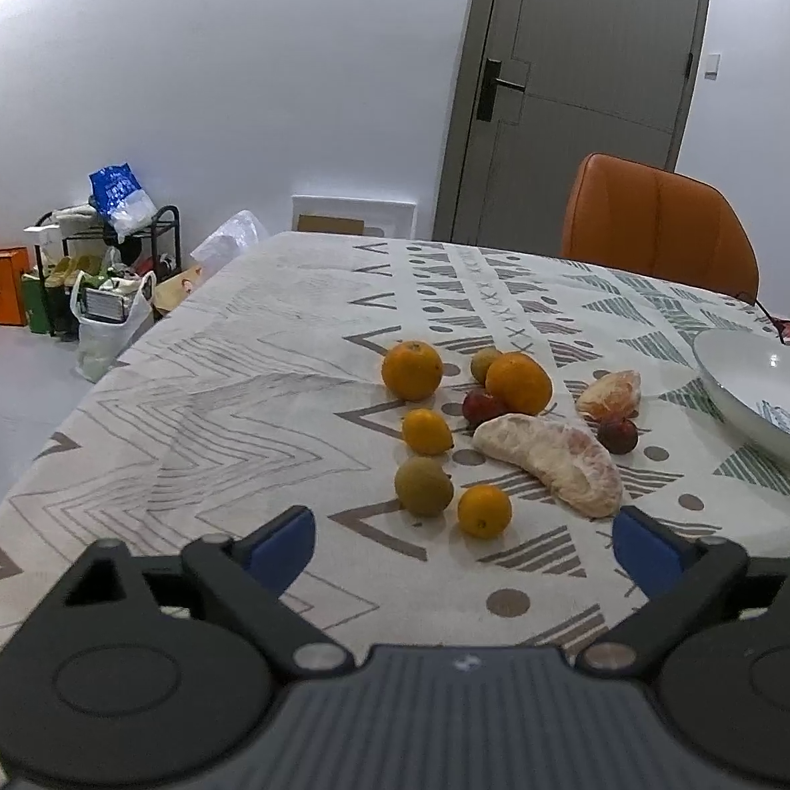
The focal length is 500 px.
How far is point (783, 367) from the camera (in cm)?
41.9
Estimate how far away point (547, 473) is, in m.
0.262
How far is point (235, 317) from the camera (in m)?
0.364
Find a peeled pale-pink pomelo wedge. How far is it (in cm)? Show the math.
Position in the image: (548, 462)
Endpoints: (497, 419), (622, 498)
Size in the image = √((622 − 497)² + (498 − 419)²) = 148 px
True size ≈ 8.4 cm
Depth = focal length × true size ÷ size in the image = 500 × 8.4 ÷ 148 = 28.4 cm
